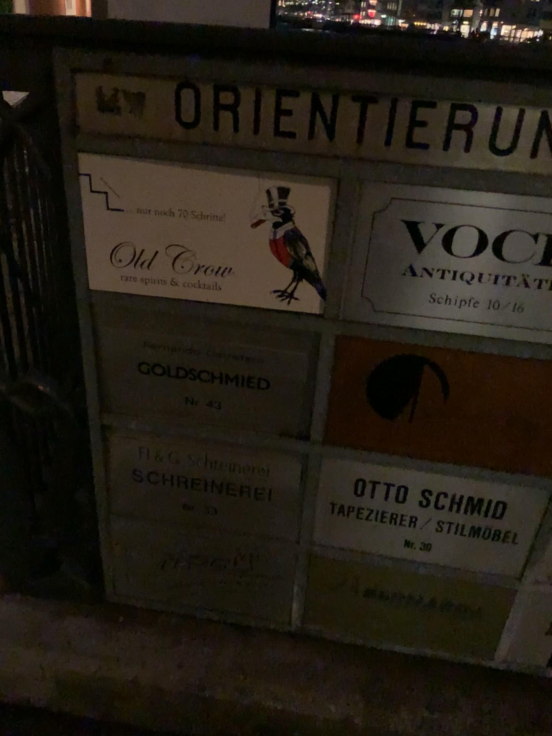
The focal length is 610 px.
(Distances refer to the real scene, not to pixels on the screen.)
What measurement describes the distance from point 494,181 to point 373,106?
16 cm

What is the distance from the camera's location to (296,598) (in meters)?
1.06

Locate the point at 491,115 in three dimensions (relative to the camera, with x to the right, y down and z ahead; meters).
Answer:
(0.23, -0.27, 0.66)

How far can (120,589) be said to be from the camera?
112 cm

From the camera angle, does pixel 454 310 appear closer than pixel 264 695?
Yes

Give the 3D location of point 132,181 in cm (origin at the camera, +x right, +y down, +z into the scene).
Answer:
(-18, -22, 76)

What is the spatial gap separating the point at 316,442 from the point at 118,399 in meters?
0.31

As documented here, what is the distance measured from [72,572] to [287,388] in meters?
0.70

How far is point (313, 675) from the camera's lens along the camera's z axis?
3.60 ft

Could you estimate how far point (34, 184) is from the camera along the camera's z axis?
138 centimetres

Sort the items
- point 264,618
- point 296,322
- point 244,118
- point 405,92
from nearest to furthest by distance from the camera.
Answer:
point 405,92 → point 244,118 → point 296,322 → point 264,618

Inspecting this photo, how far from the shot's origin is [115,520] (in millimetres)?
1051

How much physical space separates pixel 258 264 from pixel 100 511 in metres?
0.54

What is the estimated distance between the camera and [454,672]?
1110 mm

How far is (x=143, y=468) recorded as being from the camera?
987 mm

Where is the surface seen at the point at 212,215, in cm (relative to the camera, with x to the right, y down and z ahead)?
(-8, -18, 77)

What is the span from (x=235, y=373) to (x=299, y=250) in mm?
213

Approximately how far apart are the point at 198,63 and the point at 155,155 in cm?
12

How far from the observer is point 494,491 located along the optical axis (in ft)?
2.93

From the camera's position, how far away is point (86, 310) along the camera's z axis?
86 cm

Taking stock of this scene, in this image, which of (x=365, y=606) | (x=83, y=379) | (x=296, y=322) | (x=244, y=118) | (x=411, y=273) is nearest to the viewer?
(x=244, y=118)

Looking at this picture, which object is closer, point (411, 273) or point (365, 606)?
point (411, 273)

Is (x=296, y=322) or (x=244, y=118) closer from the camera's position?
(x=244, y=118)
